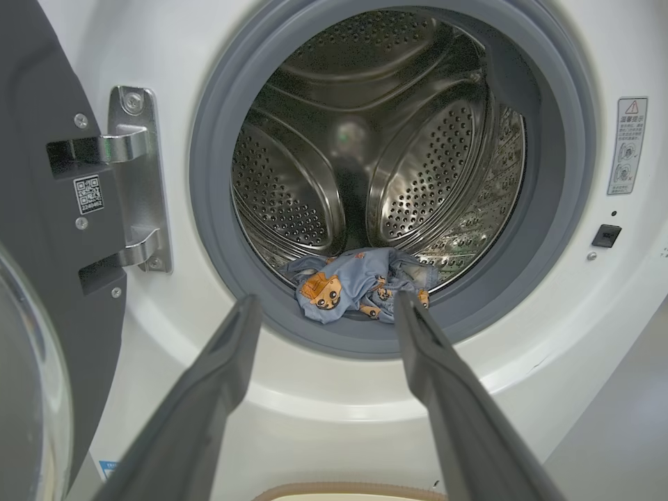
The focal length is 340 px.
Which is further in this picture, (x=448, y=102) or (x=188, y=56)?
(x=448, y=102)

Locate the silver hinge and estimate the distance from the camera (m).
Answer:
[137,181], 0.222 m

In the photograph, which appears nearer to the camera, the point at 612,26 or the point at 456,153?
the point at 612,26

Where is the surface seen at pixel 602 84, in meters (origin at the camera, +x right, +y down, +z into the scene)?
(0.186, -0.115, 0.224)

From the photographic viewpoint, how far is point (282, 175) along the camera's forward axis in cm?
53.0

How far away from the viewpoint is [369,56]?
442mm

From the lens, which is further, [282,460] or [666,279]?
[282,460]

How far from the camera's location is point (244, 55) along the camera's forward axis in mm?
197

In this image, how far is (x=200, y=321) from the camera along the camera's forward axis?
294 mm

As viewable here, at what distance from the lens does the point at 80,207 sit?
176mm

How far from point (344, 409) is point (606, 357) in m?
0.280

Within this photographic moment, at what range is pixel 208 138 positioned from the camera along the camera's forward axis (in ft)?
0.712

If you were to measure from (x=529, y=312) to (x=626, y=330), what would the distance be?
0.341ft

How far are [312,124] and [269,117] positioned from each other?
6.2cm

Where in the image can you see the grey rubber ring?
(212, 230)

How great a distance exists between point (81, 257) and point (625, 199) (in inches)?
15.46

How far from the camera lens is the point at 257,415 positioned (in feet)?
1.122

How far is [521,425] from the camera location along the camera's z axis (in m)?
0.393

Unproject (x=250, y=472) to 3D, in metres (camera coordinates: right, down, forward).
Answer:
(-0.096, 0.255, 0.392)
